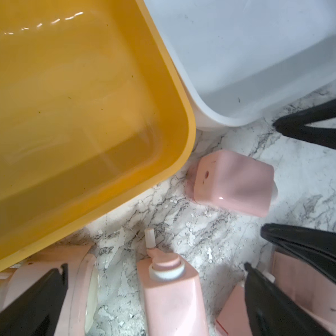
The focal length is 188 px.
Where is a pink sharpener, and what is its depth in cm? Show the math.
Position in the image: (172, 296)
Endpoints: (140, 288), (199, 279)
Apparent span = √((199 − 140)² + (288 − 279)²) = 60 px
Physical span ≈ 5.2 cm
Depth = focal length × physical span ÷ apparent span = 188 × 5.2 ÷ 60 = 16.3 cm
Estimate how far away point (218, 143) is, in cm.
26.6
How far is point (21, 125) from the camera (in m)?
0.217
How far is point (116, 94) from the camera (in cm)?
24.2
